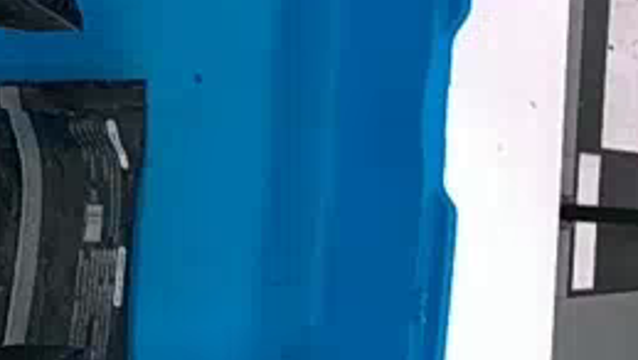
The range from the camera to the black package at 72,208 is 200 millimetres.
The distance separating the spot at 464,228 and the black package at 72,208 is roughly 248 millimetres.
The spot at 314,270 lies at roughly 294 millimetres from the camera.
